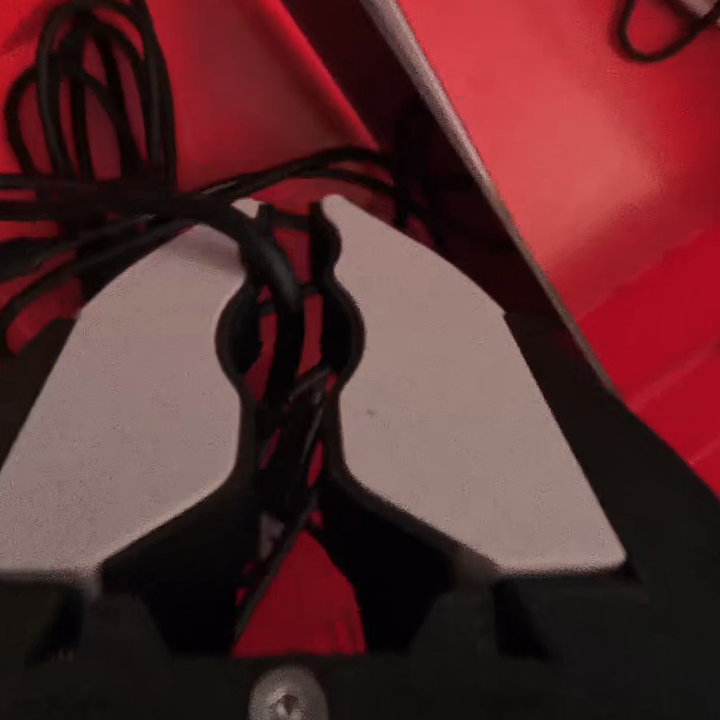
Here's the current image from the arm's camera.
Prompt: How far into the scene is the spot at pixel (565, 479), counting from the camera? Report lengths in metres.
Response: Depth: 0.078 m.

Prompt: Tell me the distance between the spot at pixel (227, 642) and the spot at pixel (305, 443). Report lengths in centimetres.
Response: 5.9 cm

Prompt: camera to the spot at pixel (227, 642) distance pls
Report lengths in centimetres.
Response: Somewhere near 20.2 cm.

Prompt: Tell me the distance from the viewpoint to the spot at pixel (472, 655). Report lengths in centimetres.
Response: It's 6.3 cm away.

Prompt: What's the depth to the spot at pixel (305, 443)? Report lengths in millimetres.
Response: The camera is 211 mm from the spot at pixel (305, 443).

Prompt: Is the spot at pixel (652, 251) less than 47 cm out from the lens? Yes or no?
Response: Yes

